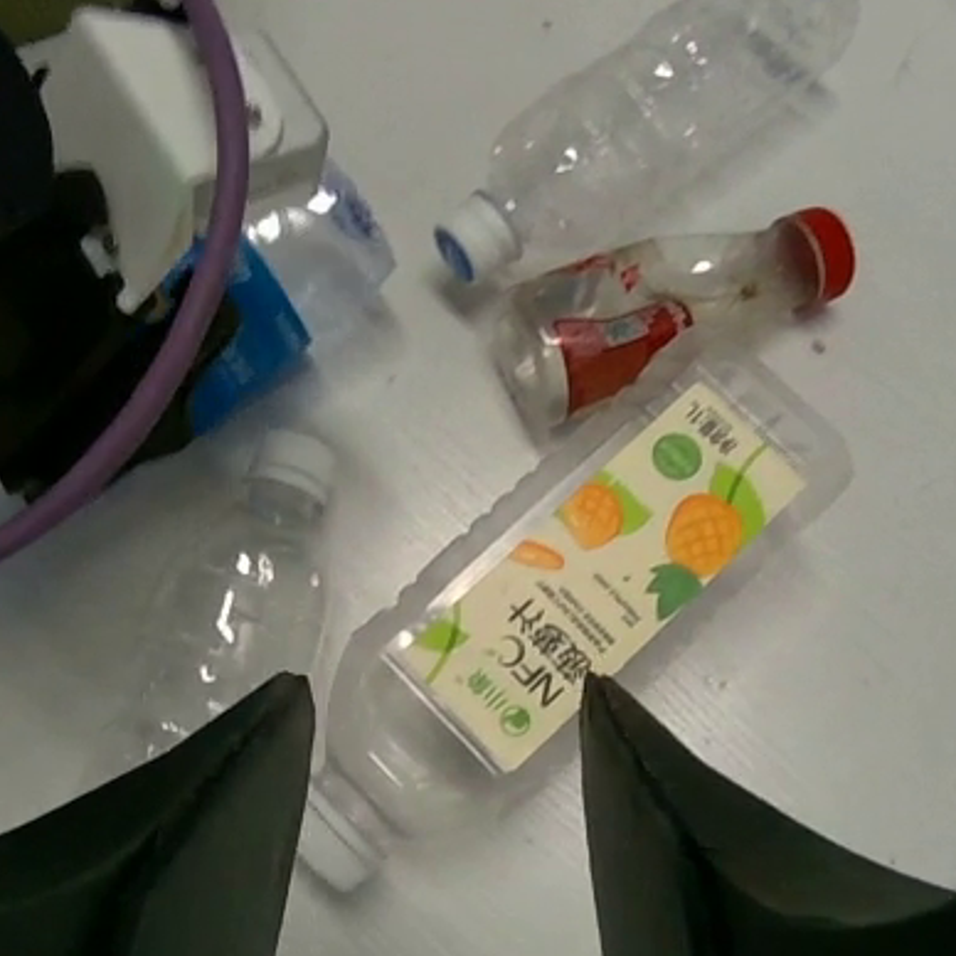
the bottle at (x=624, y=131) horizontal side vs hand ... right
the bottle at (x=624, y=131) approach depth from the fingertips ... 36.3 cm
